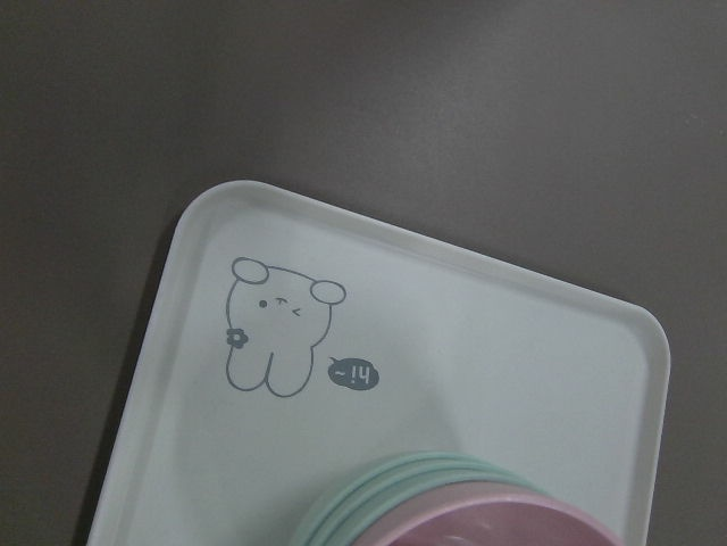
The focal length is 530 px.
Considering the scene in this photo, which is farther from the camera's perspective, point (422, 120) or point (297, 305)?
point (422, 120)

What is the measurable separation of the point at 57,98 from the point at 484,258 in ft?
0.759

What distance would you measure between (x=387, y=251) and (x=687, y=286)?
0.739 ft

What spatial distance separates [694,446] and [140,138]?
39.0 centimetres

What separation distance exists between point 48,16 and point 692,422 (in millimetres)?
444

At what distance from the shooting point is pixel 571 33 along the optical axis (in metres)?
0.349

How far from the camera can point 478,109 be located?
1.046ft

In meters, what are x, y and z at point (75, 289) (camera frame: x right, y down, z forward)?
(-0.130, 0.006, 0.238)

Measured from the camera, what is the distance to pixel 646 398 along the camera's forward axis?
1.120ft

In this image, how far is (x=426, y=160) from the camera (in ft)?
0.997

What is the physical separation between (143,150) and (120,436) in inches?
5.20

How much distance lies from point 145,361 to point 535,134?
25.9 cm

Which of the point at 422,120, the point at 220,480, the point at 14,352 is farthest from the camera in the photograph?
the point at 422,120

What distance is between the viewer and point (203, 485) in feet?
0.813

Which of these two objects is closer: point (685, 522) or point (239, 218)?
point (239, 218)

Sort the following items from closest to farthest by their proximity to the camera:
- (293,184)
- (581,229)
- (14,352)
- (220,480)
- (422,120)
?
(14,352), (220,480), (293,184), (422,120), (581,229)

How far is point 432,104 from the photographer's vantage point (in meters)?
0.308

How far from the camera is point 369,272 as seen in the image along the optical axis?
28.5 cm

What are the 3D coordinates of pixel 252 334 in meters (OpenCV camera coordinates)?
(-0.055, 0.029, 0.261)

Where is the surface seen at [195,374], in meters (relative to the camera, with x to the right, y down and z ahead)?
(-0.080, 0.047, 0.251)

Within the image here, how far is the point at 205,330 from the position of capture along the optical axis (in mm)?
254

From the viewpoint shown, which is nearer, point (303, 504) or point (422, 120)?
point (303, 504)

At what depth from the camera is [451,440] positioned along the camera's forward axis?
0.962 ft
